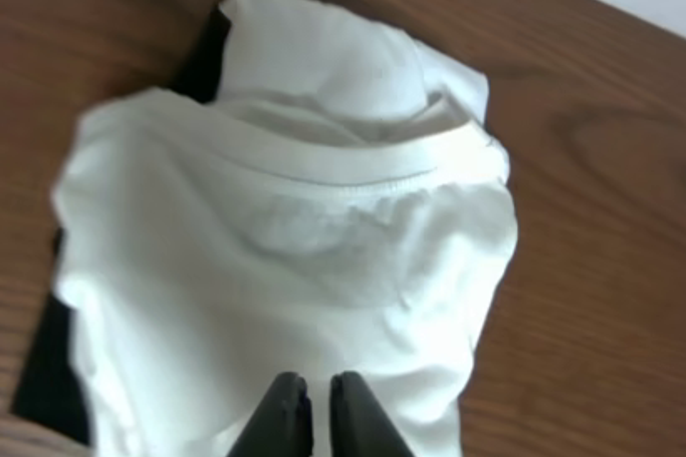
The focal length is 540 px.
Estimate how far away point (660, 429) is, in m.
0.36
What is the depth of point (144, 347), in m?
0.20
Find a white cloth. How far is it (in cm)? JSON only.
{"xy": [289, 224], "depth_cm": 23.2}
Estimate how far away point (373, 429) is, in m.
0.07
